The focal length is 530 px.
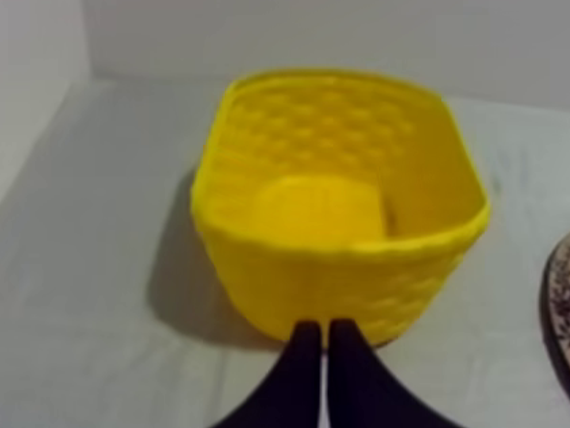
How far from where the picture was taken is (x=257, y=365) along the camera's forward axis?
0.36 m

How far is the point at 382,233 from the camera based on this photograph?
46.8 centimetres

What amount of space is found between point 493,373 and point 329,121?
27.3cm

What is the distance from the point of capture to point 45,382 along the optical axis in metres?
0.34

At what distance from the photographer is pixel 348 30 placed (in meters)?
0.65

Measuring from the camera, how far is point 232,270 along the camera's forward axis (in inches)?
12.81

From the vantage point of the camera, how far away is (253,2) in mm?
635

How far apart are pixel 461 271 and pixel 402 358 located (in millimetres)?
110

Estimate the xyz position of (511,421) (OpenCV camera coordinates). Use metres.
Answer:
(0.156, 0.144, 0.319)

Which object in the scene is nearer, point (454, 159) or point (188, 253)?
point (454, 159)

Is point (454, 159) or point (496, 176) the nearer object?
point (454, 159)

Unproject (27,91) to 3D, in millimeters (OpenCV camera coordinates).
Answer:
(-301, -144, 547)

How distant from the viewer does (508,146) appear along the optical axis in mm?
593

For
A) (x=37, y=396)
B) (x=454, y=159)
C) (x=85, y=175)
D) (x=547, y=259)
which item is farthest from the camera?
(x=85, y=175)

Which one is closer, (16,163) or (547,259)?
(547,259)

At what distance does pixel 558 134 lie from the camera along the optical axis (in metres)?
0.62

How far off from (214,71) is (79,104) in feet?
0.62

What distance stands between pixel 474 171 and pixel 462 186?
0.064ft

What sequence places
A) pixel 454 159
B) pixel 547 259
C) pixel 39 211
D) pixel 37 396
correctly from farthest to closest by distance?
1. pixel 39 211
2. pixel 547 259
3. pixel 454 159
4. pixel 37 396

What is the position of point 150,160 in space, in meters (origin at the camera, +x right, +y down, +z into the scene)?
(-0.145, -0.058, 0.555)

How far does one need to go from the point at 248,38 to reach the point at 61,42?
24.8 centimetres

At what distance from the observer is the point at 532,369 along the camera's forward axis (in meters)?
0.35

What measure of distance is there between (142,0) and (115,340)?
1.539ft
